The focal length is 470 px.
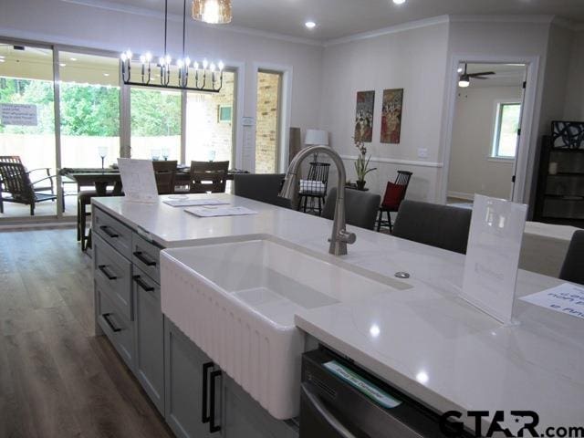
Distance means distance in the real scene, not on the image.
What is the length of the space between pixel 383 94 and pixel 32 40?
4.53m

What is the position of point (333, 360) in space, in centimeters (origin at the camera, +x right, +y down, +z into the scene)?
(9, 29, 97)

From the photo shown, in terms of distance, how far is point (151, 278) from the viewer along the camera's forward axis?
6.51ft

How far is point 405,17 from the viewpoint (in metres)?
6.01

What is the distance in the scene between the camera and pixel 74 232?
227 inches

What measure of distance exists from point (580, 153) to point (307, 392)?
6159 millimetres

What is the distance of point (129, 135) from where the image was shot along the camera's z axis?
6.42 m

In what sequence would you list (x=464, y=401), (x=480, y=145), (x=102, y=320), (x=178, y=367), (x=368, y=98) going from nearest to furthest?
1. (x=464, y=401)
2. (x=178, y=367)
3. (x=102, y=320)
4. (x=368, y=98)
5. (x=480, y=145)

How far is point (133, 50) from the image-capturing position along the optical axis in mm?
6141

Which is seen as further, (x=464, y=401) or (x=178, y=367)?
(x=178, y=367)

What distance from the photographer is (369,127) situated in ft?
22.8

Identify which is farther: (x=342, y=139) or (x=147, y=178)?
(x=342, y=139)

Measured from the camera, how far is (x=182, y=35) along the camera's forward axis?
6426mm

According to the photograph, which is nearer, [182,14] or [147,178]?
[147,178]

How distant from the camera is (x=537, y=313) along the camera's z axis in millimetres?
1175

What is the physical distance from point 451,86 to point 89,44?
4535 mm

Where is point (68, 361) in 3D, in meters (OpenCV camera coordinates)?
(-1.24, 0.79, 2.62)

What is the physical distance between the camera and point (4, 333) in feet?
9.61

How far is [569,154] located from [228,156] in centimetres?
468

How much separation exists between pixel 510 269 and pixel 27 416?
2120mm

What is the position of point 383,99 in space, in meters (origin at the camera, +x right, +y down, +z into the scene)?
(1.30, -1.69, 6.69)

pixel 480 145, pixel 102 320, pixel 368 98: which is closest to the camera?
pixel 102 320

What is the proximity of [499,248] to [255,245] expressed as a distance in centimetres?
113
